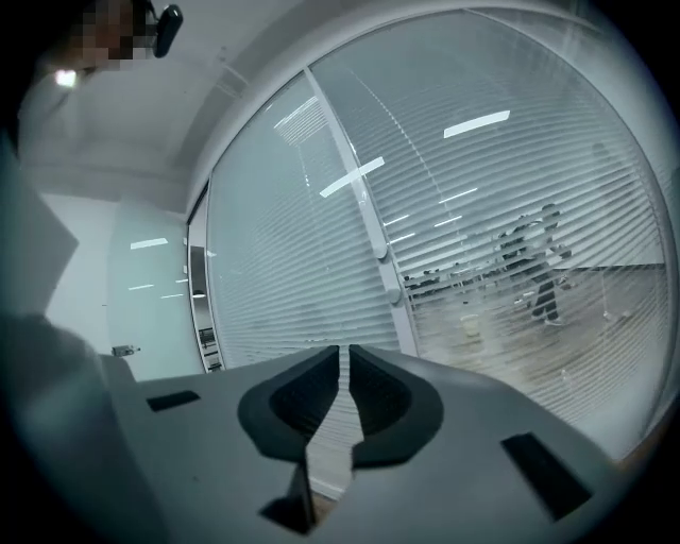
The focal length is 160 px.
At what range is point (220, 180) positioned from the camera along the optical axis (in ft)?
3.569

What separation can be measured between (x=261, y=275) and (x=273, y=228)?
21.5 centimetres

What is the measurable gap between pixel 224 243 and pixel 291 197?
0.653 metres

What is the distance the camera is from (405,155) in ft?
1.314

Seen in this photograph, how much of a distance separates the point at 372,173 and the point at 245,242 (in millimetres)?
691

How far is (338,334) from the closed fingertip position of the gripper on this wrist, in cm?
40.3

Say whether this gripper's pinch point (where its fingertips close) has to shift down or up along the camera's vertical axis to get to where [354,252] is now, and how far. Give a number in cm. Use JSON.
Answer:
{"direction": "up", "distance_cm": 10.4}

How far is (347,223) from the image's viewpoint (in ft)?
1.567

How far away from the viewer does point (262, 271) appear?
0.677 m

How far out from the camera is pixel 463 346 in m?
0.308

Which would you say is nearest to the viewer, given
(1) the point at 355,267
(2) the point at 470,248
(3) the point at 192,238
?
(2) the point at 470,248

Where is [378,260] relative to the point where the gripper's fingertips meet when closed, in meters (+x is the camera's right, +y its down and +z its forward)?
(0.109, -0.077, 0.319)

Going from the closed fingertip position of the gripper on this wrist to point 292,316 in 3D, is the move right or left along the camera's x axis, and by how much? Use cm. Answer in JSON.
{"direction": "left", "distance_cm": 17.5}

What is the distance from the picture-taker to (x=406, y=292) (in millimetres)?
385

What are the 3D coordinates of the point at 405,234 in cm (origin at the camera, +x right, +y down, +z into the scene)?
(16.8, -9.2, 39.5)

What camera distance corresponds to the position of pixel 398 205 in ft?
1.335

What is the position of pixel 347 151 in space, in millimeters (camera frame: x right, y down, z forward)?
(25, -408, 480)

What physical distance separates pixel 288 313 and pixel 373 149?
0.659 metres

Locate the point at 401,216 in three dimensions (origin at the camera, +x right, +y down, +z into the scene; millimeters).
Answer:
(161, -143, 403)

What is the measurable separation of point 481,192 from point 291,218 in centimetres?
61.9

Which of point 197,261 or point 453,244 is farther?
point 197,261

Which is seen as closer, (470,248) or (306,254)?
(470,248)

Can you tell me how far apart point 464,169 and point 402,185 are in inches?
7.08

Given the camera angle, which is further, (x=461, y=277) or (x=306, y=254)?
(x=306, y=254)

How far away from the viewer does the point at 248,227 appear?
762 millimetres

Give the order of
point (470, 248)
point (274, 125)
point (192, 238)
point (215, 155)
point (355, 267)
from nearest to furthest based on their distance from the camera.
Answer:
1. point (470, 248)
2. point (355, 267)
3. point (274, 125)
4. point (215, 155)
5. point (192, 238)

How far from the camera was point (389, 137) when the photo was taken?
42.3 cm
